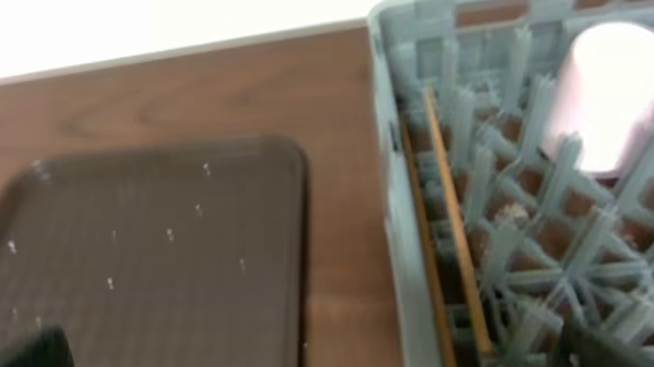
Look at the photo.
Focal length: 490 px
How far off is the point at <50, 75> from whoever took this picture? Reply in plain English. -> It's roughly 23.1 inches from the lens.
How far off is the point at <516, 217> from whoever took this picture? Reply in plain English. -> It's roughly 14.8 inches from the lens.
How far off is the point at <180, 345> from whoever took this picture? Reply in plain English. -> It's roughly 13.8 inches from the lens.
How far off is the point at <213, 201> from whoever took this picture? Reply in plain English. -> It's roughly 16.8 inches from the lens.
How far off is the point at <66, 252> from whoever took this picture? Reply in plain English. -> It's roughly 16.3 inches from the lens.
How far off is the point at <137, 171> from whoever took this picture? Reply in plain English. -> It's roughly 18.2 inches from the lens.
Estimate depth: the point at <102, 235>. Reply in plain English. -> About 16.6 inches.
